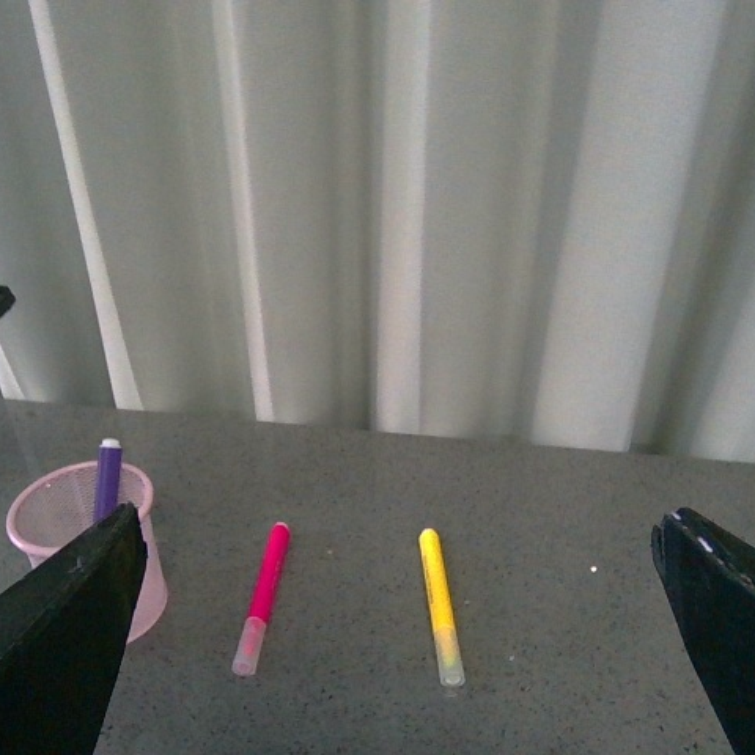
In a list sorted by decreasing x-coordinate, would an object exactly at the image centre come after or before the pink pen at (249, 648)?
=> Before.
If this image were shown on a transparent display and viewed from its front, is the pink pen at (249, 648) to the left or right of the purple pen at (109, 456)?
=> Right.
